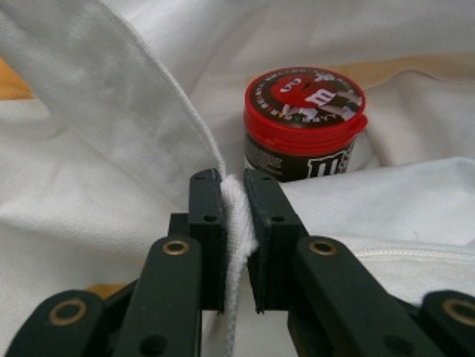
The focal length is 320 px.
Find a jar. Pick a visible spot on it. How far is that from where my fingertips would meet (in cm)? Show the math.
Where the fingertips would meet: pixel (225, 199), depth ≈ 11.4 cm
Jar: pixel (305, 124), depth ≈ 16.0 cm
Forward = object depth - fingertip depth = 16.0 - 11.4 = 4.6 cm
Right of the fingertips ≈ 4.4 cm
Down from the fingertips ≈ -3.4 cm
Total distance = sqrt(forward^2 + right^2 + down^2) = sqrt(4.6^2 + 4.4^2 + (-3.4)^2) = 7.2 cm
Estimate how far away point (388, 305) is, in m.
0.053
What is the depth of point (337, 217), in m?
0.155
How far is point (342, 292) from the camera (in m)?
0.057
